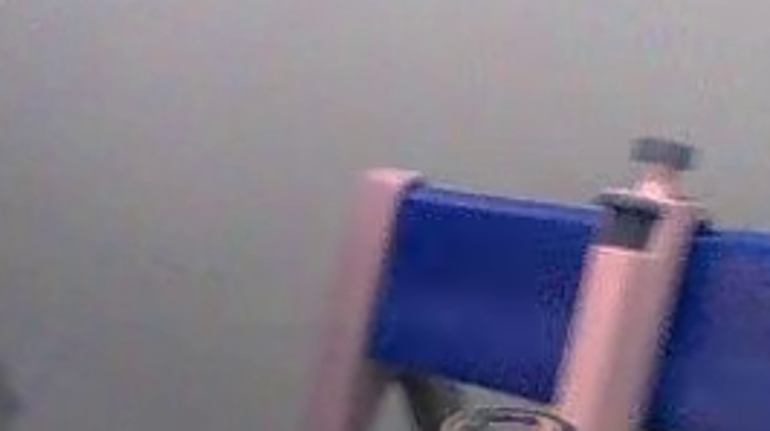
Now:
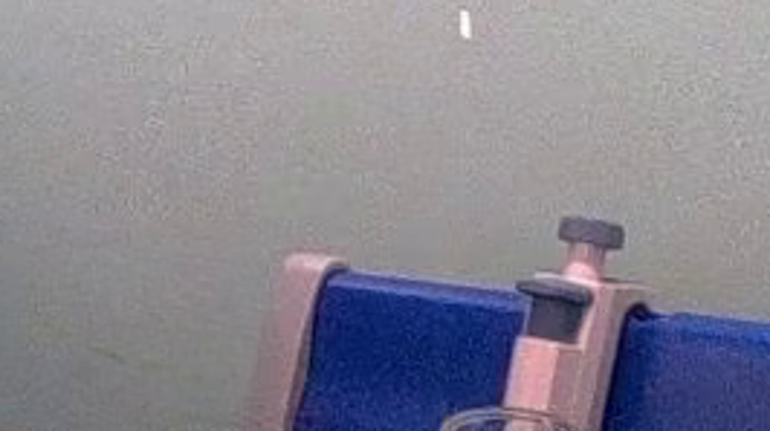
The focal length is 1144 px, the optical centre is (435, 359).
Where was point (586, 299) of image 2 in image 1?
[657, 213]
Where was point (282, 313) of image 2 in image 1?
[358, 226]
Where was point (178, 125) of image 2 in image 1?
[247, 44]
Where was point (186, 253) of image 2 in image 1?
[252, 167]
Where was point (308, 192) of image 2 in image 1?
[374, 112]
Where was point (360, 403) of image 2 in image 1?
[436, 308]
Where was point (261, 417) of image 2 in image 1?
[342, 320]
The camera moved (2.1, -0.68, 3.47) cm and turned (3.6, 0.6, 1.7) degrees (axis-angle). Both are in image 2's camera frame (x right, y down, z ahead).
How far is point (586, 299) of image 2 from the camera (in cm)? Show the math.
Same point in image 1: (657, 213)
Lens distortion: small
With the camera's turn undone = (657, 213) rotated by (-3.6, -0.6, -1.7) degrees = (640, 279)
Disparity in x = 640 - 586 = 54 px
Pixels from centre = 640 - 435 = 205 px
Depth = (focal length * move right - pixels from centre * move ahead) / disparity = (1144 * 2.1 - 205 * 3.47) / 54 = (2402.4 - 711.35) / 54 = 1691.05 / 54 = 31.3 cm
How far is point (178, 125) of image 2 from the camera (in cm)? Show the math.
Same point in image 1: (247, 44)
Lens distortion: small
With the camera's turn undone = (247, 44) rotated by (-3.6, -0.6, -1.7) degrees = (229, 125)
Disparity in x = 229 - 178 = 51 px
Pixels from centre = 229 - 435 = -206 px
Depth = (focal length * move right - pixels from centre * move ahead) / disparity = (1144 * 2.1 - (-206) * 3.47) / 51 = (2402.4 - (-714.82)) / 51 = 3117.22 / 51 = 61.1 cm
